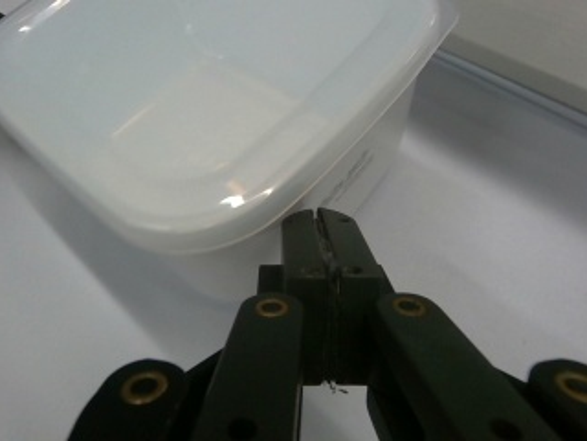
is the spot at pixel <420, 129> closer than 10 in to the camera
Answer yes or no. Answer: yes
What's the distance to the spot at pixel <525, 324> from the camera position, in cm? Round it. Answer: 13 cm
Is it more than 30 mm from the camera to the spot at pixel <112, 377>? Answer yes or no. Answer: yes
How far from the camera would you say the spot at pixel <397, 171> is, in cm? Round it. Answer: 16 cm
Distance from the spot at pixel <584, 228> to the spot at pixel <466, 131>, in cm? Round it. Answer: 6 cm
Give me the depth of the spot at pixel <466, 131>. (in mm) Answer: 170 mm
